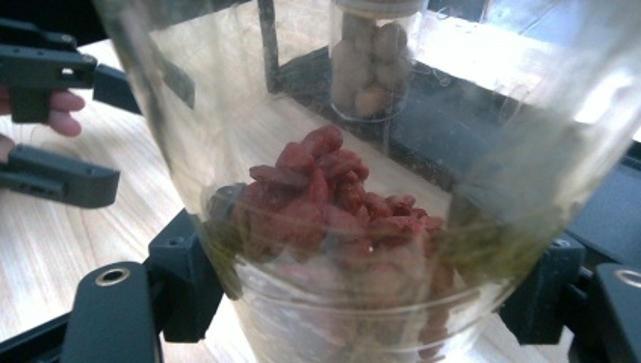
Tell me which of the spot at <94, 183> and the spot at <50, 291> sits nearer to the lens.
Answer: The spot at <94, 183>
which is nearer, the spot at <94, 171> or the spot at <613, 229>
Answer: The spot at <94, 171>
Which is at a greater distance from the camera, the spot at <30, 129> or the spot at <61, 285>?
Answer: The spot at <30, 129>
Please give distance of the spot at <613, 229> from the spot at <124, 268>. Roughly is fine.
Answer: 24 centimetres
